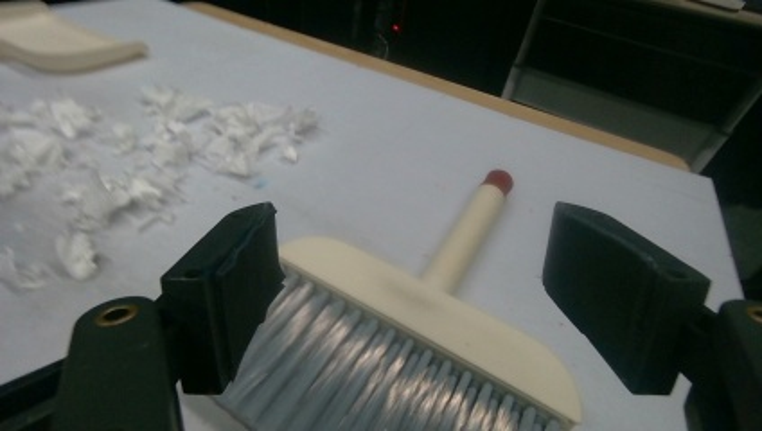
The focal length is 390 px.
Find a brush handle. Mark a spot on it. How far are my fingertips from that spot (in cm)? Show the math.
Where the fingertips would meet: at (411, 238), depth ~ 11.2 cm
Brush handle: at (448, 264), depth ~ 24.6 cm
Ahead = object depth - fingertip depth = 24.6 - 11.2 = 13.4 cm
Right of the fingertips ~ 3.4 cm
Down from the fingertips ~ 2.5 cm
Straight-line distance = sqrt(ahead**2 + right**2 + down**2) = sqrt(13.4**2 + 3.4**2 + 2.5**2) = 14.0 cm
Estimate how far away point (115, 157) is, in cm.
28.5
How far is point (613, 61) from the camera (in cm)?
141.8
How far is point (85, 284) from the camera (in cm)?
20.1
